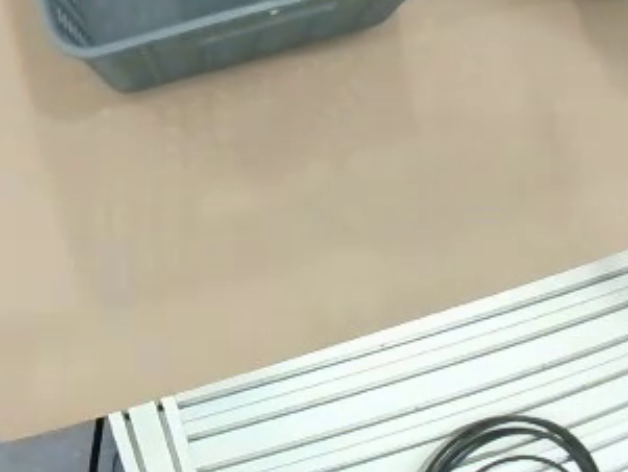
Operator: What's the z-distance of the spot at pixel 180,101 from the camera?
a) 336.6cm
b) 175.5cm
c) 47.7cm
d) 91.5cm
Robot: c)
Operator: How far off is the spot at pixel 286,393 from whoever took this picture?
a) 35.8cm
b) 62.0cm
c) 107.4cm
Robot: b)
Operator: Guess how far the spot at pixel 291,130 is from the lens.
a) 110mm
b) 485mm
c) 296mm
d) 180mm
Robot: b)
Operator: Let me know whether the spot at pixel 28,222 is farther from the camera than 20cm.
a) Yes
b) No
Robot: a)
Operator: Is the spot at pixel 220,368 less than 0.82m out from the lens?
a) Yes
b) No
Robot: a)
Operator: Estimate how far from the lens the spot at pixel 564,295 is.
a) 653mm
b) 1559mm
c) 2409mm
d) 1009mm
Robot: a)
